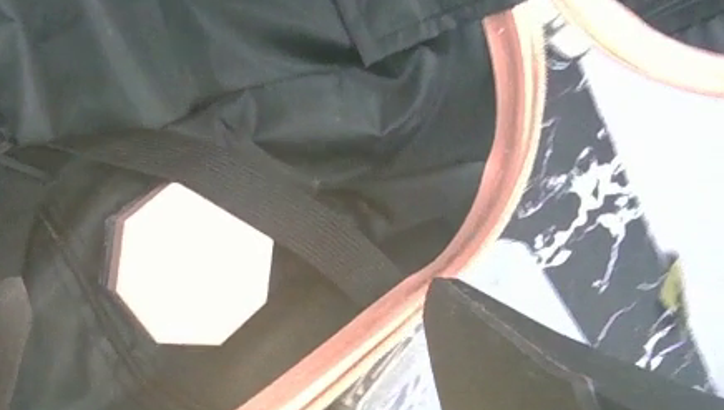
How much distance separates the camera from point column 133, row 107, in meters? around 0.306 meters
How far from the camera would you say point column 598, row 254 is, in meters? around 0.517 meters
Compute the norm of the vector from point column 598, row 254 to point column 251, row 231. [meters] around 0.306 meters
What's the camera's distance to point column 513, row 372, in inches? around 4.3 inches
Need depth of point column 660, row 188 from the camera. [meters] around 0.532 meters
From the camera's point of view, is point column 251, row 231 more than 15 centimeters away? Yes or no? yes
